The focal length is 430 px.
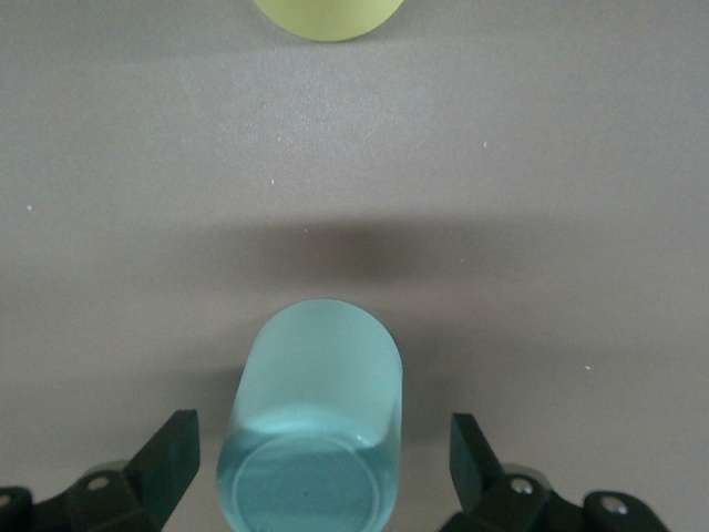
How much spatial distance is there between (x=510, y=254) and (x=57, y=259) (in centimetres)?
20.8

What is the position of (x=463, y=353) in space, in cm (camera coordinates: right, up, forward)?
(5.1, -4.1, 20.6)

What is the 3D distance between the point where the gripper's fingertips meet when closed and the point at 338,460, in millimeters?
40

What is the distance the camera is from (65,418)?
0.213 metres

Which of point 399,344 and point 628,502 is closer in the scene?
point 628,502

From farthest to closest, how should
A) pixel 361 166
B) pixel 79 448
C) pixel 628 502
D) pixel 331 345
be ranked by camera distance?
pixel 79 448
pixel 361 166
pixel 331 345
pixel 628 502

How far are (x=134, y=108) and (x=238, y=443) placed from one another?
0.479ft

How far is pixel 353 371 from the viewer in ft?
0.505

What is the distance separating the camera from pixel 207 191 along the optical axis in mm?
190

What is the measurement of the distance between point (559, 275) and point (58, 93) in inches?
9.27

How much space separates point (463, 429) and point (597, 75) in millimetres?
156

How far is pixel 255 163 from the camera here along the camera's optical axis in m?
0.187

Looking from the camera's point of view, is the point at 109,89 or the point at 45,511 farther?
the point at 109,89

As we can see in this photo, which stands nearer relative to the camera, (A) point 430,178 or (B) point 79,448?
(A) point 430,178

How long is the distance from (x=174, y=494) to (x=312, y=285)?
0.325ft

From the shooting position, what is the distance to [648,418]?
0.699ft

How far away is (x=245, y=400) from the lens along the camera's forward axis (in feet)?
0.475

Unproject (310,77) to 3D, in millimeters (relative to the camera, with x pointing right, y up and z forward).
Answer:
(-20, 80, 180)

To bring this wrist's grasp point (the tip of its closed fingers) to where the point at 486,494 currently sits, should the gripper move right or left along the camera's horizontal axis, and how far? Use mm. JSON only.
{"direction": "right", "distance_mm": 42}

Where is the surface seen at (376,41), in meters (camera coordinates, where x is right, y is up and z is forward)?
(0.008, 0.094, 0.177)

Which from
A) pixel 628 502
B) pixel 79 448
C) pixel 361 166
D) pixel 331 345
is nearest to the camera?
pixel 628 502

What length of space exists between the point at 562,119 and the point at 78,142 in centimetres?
21.0

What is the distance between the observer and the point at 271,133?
0.606 feet

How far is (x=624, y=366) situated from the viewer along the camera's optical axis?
20.7 cm

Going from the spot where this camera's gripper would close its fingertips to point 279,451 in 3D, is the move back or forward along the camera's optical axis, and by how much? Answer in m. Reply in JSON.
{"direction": "back", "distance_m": 0.040}

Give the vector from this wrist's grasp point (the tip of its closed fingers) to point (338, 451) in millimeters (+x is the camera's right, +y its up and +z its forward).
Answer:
(5, 7, -40)

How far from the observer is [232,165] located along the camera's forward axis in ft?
0.615
